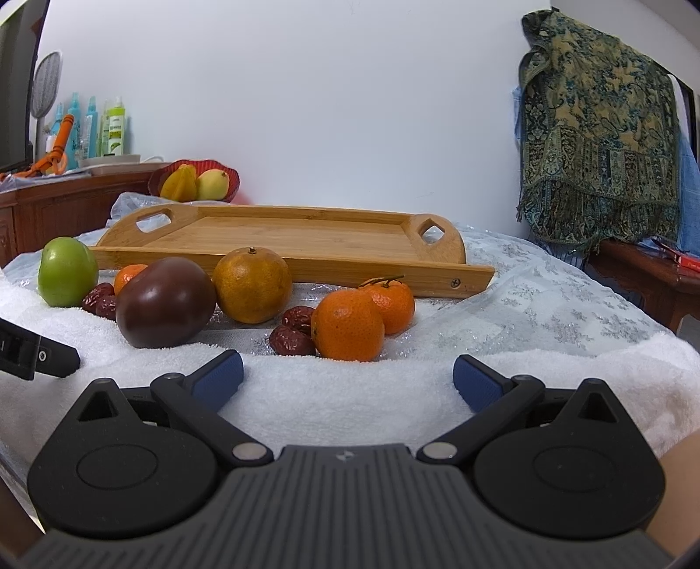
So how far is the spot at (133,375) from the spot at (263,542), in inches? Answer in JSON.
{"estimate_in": 4.8}
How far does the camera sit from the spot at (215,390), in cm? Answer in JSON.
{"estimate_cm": 10.3}
